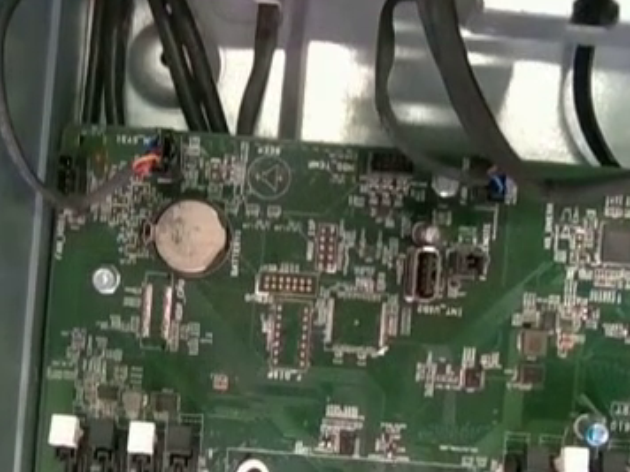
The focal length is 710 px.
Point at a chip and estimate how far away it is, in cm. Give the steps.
Location: (620, 239)
Endpoints: (620, 221), (620, 266)
Apparent span = 266 - 221 = 45 px
Physical span ~ 1.3 cm
Depth = focal length * physical span / apparent span = 710 * 1.3 / 45 = 20.5 cm
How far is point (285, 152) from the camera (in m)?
0.202
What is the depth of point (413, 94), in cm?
21.5
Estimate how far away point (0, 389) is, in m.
0.181
